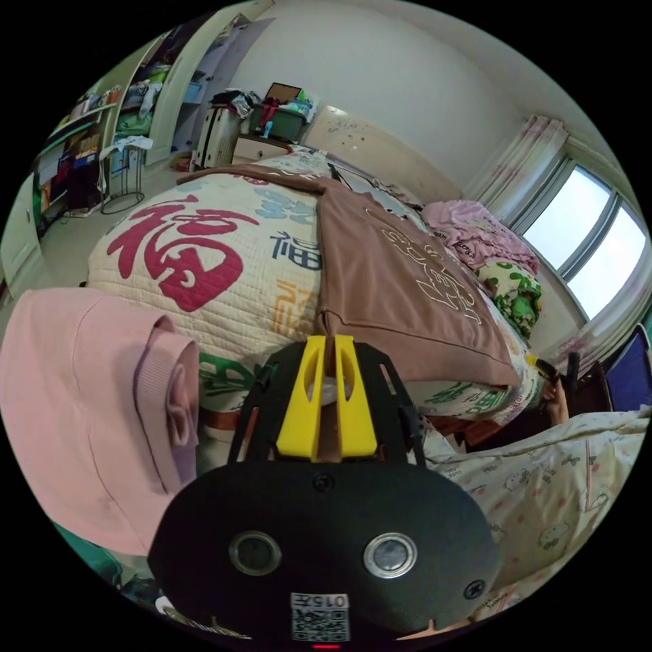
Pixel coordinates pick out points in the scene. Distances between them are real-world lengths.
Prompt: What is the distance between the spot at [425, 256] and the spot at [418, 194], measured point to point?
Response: It comes to 2704 millimetres.

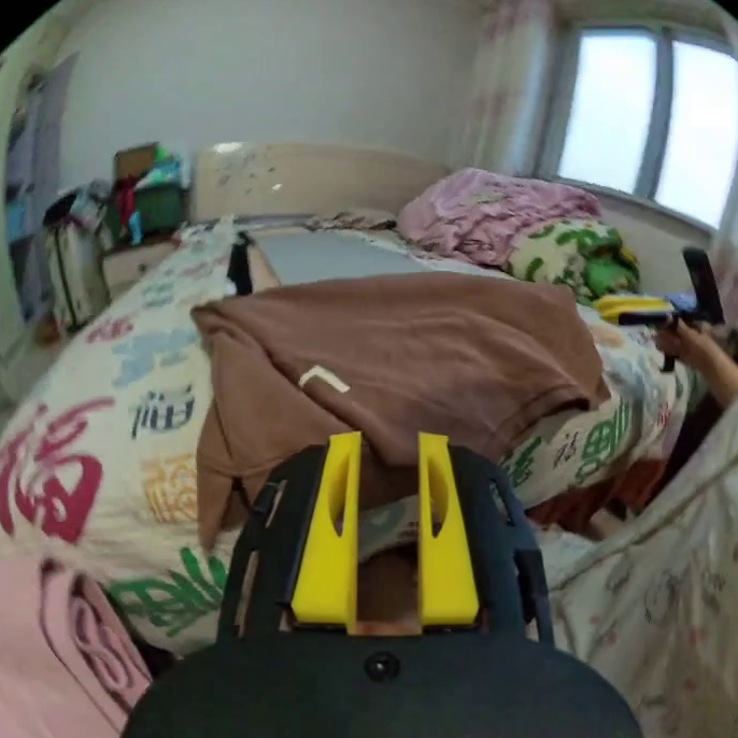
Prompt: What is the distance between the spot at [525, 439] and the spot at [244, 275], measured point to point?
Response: It comes to 1005 millimetres.

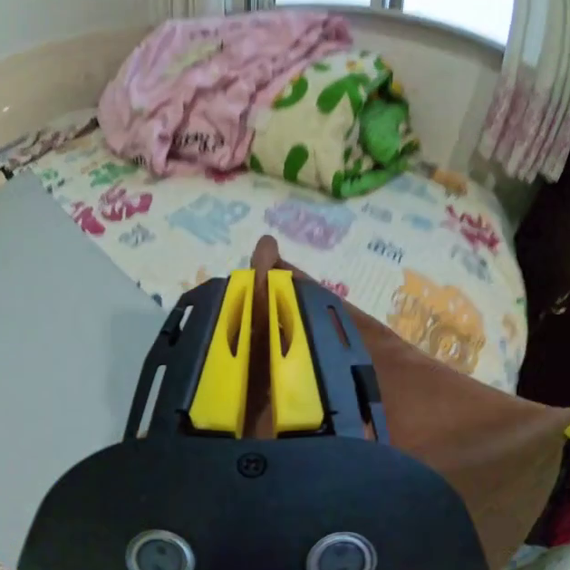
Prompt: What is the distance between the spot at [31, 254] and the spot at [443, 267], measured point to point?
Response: It comes to 1089 millimetres.

